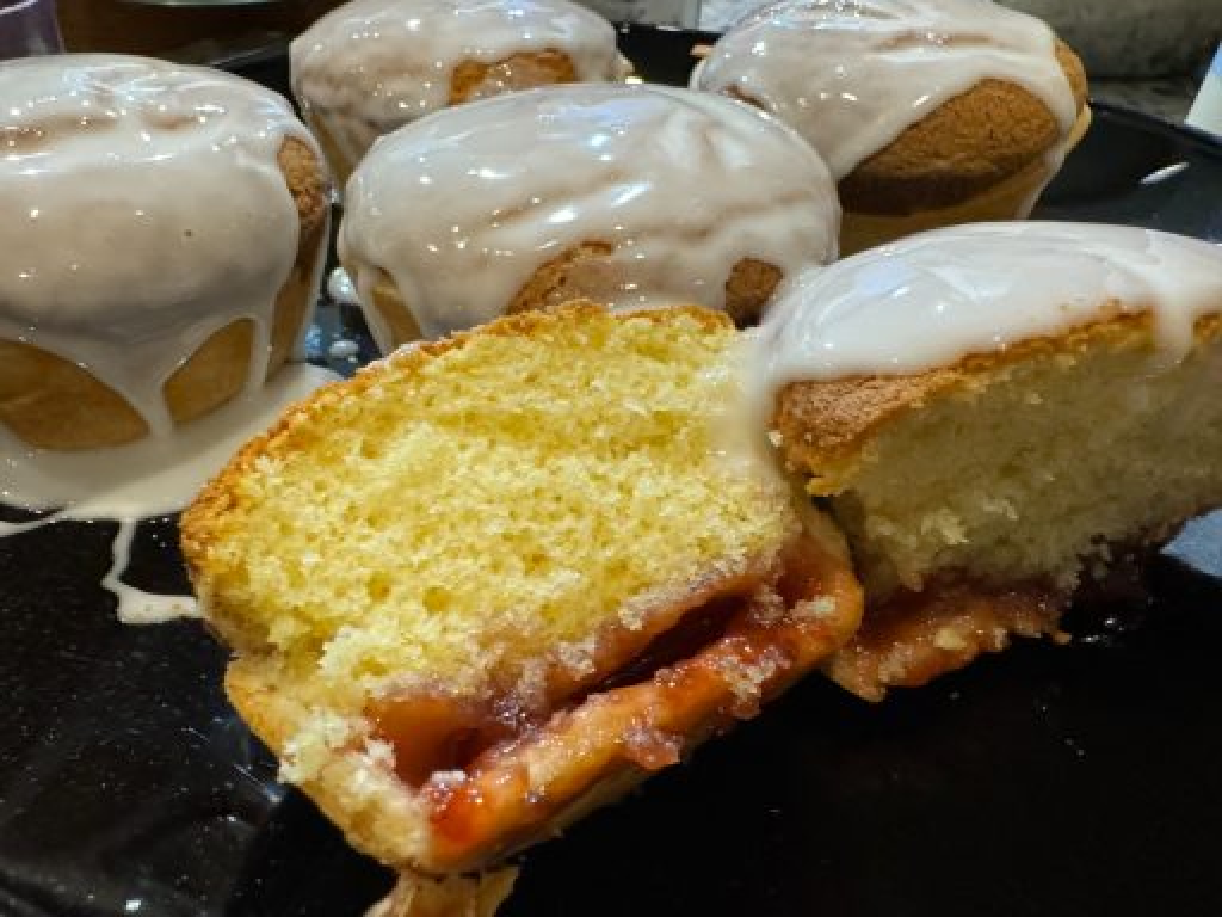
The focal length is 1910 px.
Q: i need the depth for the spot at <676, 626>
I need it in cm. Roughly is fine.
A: 22 centimetres.
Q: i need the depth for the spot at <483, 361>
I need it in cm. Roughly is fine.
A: 23 centimetres.
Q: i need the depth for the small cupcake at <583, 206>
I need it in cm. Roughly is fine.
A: 26 centimetres.
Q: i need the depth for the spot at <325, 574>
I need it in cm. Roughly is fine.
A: 21 centimetres.
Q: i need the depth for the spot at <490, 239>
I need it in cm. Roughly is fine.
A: 26 centimetres.
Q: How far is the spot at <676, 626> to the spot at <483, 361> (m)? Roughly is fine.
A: 0.04 metres.
